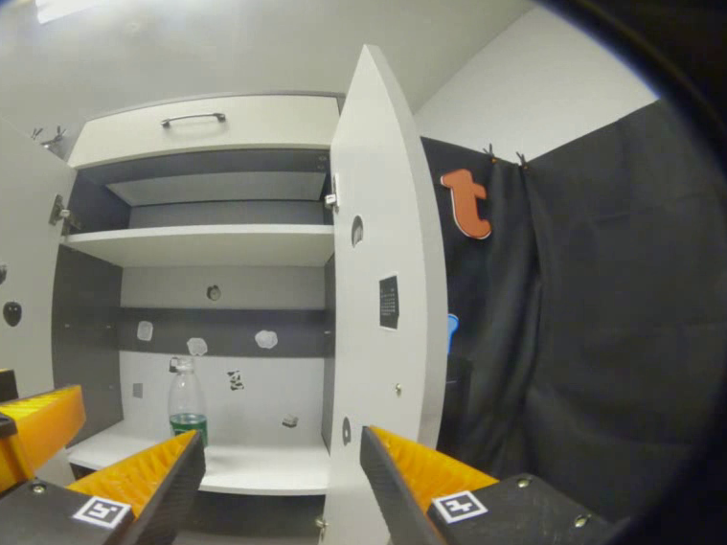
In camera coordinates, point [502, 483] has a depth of 7.3 cm.
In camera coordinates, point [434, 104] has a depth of 180.2 cm.
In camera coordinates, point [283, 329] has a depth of 66.6 cm.
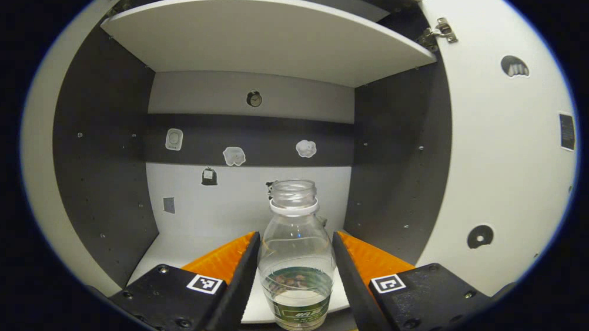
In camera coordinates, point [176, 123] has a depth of 32.6 cm.
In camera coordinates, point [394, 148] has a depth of 31.4 cm.
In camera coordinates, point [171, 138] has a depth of 32.9 cm.
